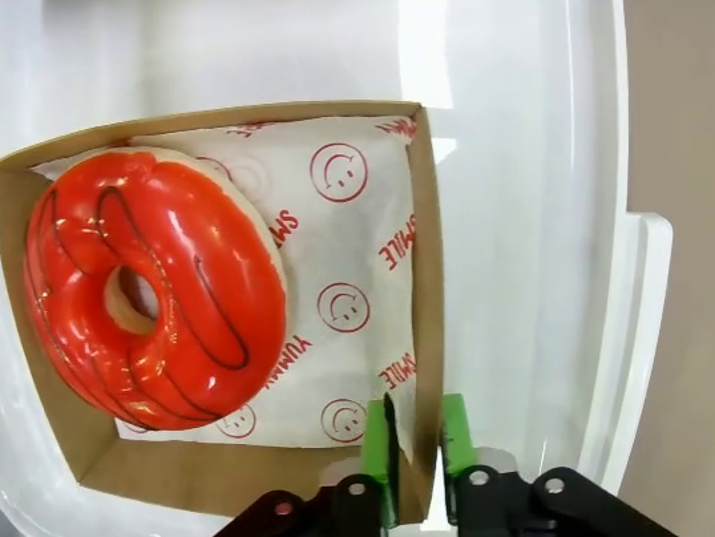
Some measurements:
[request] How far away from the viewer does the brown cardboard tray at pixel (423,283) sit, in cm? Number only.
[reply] 13.6
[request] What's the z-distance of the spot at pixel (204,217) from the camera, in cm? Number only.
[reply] 11.8
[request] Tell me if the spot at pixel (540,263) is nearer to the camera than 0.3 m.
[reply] Yes.
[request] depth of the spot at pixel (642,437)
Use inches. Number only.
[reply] 6.6
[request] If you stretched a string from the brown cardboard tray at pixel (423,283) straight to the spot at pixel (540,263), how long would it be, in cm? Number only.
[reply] 4.1
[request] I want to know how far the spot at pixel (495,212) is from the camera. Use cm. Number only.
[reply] 14.3
